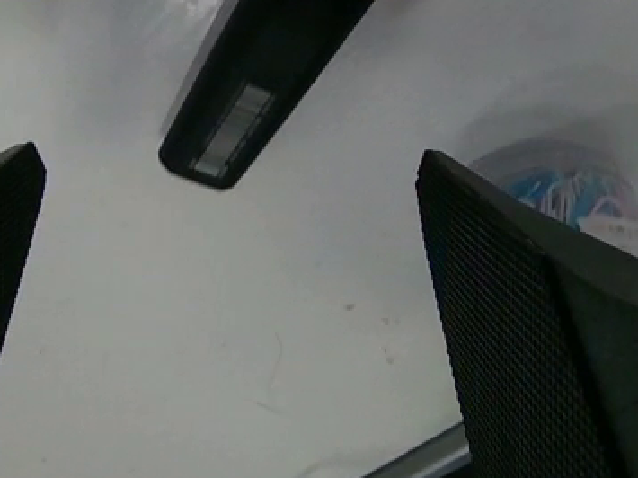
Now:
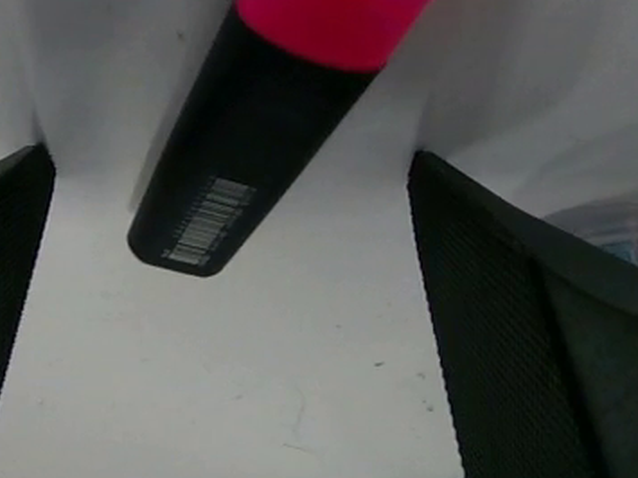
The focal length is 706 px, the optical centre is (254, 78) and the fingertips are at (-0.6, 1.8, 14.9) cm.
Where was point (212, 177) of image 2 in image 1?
[244, 83]
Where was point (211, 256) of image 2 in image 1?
[229, 167]
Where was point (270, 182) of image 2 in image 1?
[287, 91]
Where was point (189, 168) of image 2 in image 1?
[226, 76]
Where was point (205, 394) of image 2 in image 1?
[196, 335]
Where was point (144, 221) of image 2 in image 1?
[178, 132]
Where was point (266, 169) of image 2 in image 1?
[287, 76]
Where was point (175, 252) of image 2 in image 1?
[200, 162]
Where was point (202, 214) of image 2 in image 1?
[229, 122]
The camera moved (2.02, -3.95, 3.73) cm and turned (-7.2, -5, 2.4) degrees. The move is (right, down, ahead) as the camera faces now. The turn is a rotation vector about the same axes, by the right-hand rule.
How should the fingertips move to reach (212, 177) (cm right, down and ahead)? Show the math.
Match in image 1: (244, 83)
Lens distortion: small
Corrected for the turn = (244, 83) rotated by (7.2, 5, -2.4) degrees = (304, -7)
Disparity in y = -7 - 177 = -184 px
Pixels from centre = -7 - 78 = -85 px
Depth = (focal length * move down - pixels from centre * move ahead) / disparity = (706 * (-3.95) - (-85) * 3.73) / (-184) = (-2788.7 - (-317.05)) / (-184) = -2471.65 / (-184) = 13.4 cm
Right of the camera = (x - centre x) * depth / focal length = (212 - 254) * 13.4 / 706 = -0.8 cm
Down from the camera = (y - centre y) * depth / focal length = (177 - 78) * 13.4 / 706 = 1.9 cm
Offset = (right, down, depth) - fingertips = (-0.8, 1.9, 13.4) - (-0.6, 1.8, 14.9) = (-0.2, 0.1, -1.5) cm
Would closing now pinch that exact spot? maybe
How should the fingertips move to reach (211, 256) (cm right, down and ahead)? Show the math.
Match in image 1: (229, 167)
Lens distortion: small
Corrected for the turn = (229, 167) rotated by (7.2, 5, -2.4) degrees = (293, 77)
Disparity in y = 77 - 256 = -179 px
Pixels from centre = 77 - 78 = -1 px
Depth = (focal length * move down - pixels from centre * move ahead) / disparity = (706 * (-3.95) - (-1) * 3.73) / (-179) = (-2788.7 - (-3.73)) / (-179) = -2784.97 / (-179) = 15.6 cm
Right of the camera = (x - centre x) * depth / focal length = (211 - 254) * 15.6 / 706 = -1.0 cm
Down from the camera = (y - centre y) * depth / focal length = (256 - 78) * 15.6 / 706 = 3.9 cm
Offset = (right, down, depth) - fingertips = (-1.0, 3.9, 15.6) - (-0.6, 1.8, 14.9) = (-0.4, 2.1, 0.7) cm
Would closing now pinch that exact spot? no
